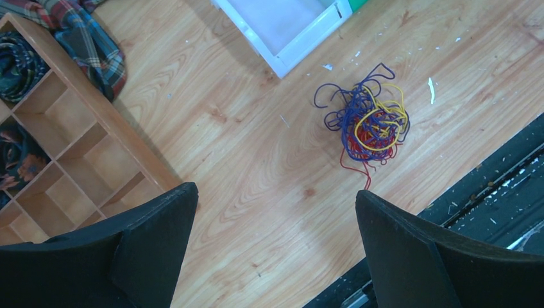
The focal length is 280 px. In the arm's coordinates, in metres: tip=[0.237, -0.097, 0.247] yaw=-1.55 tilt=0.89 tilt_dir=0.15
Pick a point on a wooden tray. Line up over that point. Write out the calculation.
Wooden tray: at (104, 174)
Going straight down, the gripper lands at: (303, 172)
Gap right in the picture: about -0.293 m
Gap up in the picture: about -0.013 m
Picture right, in the arm's axes = (cos(yaw), sin(yaw)) = (cos(-1.55), sin(-1.55)) = (0.021, -1.000)
Picture up, in the arm's axes = (-sin(yaw), cos(yaw)) = (1.000, 0.021)
Move = gap right * picture right + gap up * picture up = -0.293 * (0.021, -1.000) + (-0.013) * (1.000, 0.021) = (-0.019, 0.293) m
New position = tip + move = (0.237, -0.097) + (-0.019, 0.293) = (0.218, 0.196) m
Distance to move = sqrt((-0.019)^2 + 0.293^2) = 0.294 m
Lined up already (within 0.02 m)? 0.294 >= 0.02, so no
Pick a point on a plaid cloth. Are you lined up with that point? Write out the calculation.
Plaid cloth: at (63, 15)
Going straight down, the gripper lands at: (303, 172)
Gap right in the picture: about -0.330 m
Gap up in the picture: about 0.207 m
Picture right, in the arm's axes = (cos(yaw), sin(yaw)) = (cos(-1.55), sin(-1.55)) = (0.021, -1.000)
Picture up, in the arm's axes = (-sin(yaw), cos(yaw)) = (1.000, 0.021)
Move = gap right * picture right + gap up * picture up = -0.330 * (0.021, -1.000) + 0.207 * (1.000, 0.021) = (0.200, 0.334) m
New position = tip + move = (0.237, -0.097) + (0.200, 0.334) = (0.437, 0.237) m
Distance to move = sqrt(0.200^2 + 0.334^2) = 0.389 m
Lined up (within 0.02 m)? 0.389 >= 0.02, so no
